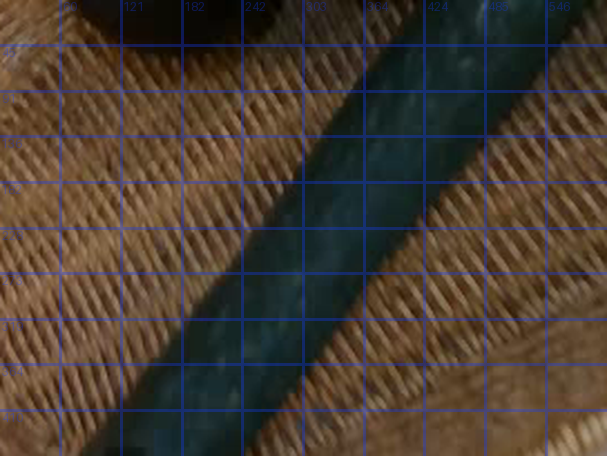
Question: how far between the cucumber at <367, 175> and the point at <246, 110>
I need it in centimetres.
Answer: 8.3

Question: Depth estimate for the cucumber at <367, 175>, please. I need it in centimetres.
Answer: 37.3

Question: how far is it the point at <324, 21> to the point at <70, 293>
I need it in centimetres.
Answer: 12.4

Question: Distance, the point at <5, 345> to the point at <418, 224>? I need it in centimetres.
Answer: 14.5

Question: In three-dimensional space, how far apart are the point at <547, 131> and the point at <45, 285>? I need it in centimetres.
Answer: 17.1

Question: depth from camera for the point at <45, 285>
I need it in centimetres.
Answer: 45.2

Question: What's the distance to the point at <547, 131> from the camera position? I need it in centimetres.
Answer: 41.2

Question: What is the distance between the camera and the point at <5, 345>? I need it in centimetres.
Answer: 45.0

